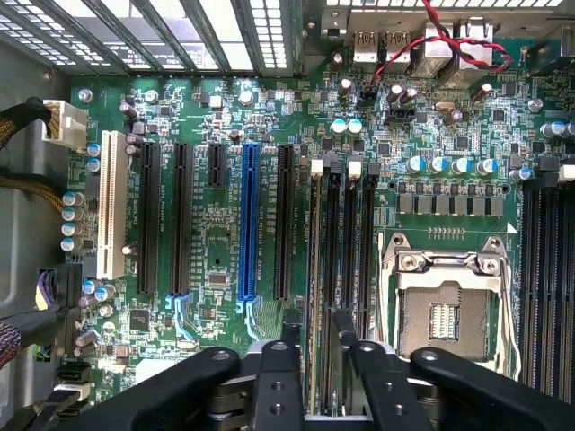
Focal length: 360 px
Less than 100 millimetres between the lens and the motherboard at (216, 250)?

No

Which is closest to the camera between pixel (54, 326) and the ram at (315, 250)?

Pixel (54, 326)

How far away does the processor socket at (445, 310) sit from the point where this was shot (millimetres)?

About 205 millimetres

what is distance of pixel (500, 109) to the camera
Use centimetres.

About 20.6 centimetres

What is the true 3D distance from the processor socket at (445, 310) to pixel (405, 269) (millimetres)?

About 34 millimetres

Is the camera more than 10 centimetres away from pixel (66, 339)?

Yes

